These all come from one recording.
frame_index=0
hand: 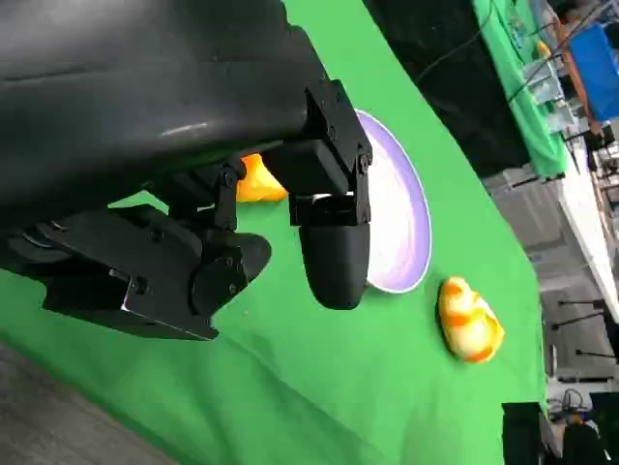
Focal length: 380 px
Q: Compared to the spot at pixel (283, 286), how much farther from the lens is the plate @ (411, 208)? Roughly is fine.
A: 18 cm
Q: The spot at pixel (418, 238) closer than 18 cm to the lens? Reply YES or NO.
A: NO
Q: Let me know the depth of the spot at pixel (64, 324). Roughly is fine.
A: 18 cm
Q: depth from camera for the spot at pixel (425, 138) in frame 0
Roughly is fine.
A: 58 cm
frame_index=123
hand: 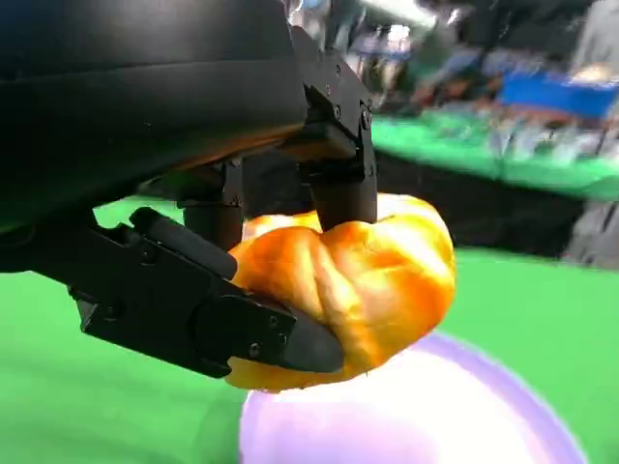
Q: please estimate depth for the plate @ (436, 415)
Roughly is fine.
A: 26 cm
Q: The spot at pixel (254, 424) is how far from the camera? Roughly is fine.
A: 23 cm
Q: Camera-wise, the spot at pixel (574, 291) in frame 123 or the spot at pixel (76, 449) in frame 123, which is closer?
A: the spot at pixel (76, 449) in frame 123
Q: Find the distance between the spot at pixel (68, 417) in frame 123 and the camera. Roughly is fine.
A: 23 cm
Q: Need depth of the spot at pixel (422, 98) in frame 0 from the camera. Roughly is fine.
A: 62 cm
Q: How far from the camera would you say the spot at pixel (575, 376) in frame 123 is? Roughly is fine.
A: 32 cm
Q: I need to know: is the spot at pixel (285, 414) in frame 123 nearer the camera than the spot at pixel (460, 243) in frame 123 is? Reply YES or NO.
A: YES
